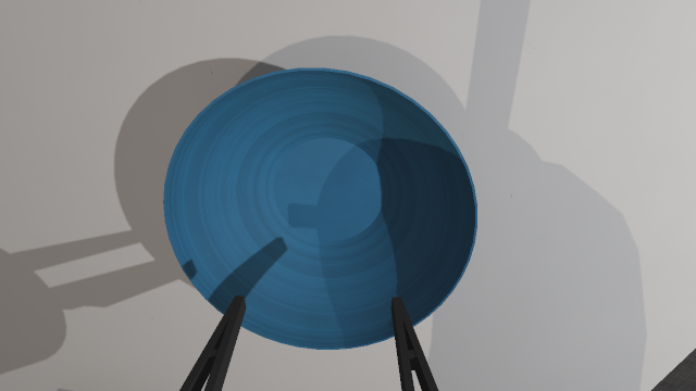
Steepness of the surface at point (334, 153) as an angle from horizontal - 0°
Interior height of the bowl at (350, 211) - 4.7 centimeters
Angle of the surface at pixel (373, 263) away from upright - 47°
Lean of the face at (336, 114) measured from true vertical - 46°
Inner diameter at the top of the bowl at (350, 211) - 14.1 centimeters
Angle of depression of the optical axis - 67°
